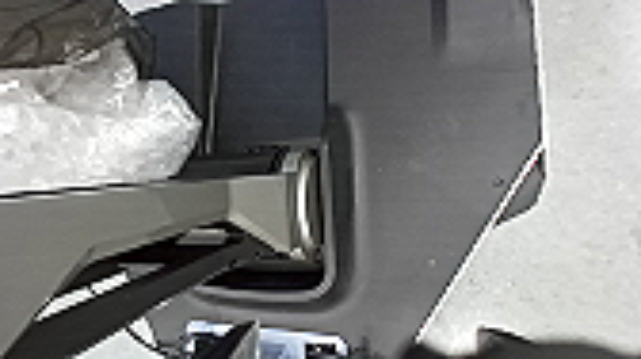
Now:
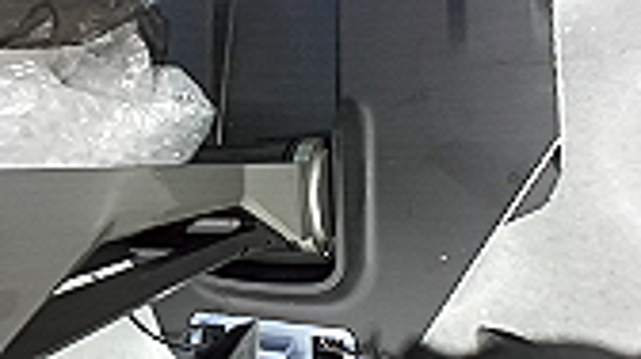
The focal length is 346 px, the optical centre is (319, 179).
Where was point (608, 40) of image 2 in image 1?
[590, 44]
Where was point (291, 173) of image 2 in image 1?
[278, 185]
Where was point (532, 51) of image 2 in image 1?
[514, 58]
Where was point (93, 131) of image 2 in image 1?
[77, 149]
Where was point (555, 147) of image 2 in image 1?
[539, 151]
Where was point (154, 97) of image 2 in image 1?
[139, 112]
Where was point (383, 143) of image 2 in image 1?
[371, 150]
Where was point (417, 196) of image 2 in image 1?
[405, 202]
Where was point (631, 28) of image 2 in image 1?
[612, 32]
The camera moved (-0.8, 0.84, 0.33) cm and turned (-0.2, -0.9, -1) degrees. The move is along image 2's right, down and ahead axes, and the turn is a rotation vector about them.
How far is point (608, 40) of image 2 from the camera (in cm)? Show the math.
Match in image 1: (590, 44)
Lens distortion: small
With the camera's turn undone = (590, 44) rotated by (0.2, 0.9, 1) degrees = (602, 46)
Disparity in x = 602 − 608 = -6 px, too small to triangulate
Estimated depth ≈ 58.1 cm
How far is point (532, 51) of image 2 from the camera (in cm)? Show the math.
Match in image 1: (514, 58)
Lens distortion: small
With the camera's turn undone = (514, 58) rotated by (0.2, 0.9, 1) degrees = (524, 59)
Disparity in x = 524 − 532 = -8 px, too small to triangulate
Estimated depth ≈ 41.9 cm
